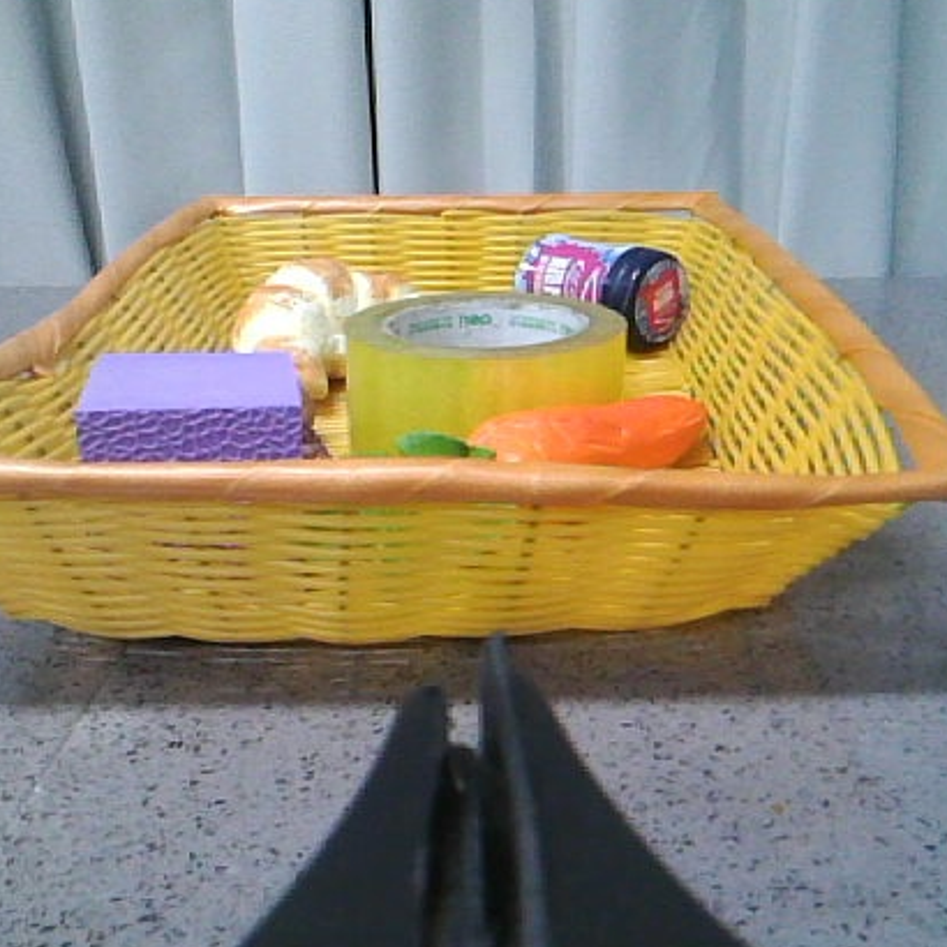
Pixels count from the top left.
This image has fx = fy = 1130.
**Question:** To grab the purple block at [195, 407] from the side while staying clear of the tape, approach from its right or left side, camera's view?
**Answer:** left

**Question:** If you faced the camera, which of your ears, right or left, would be farther from the purple block at [195, 407]?
**Answer:** left

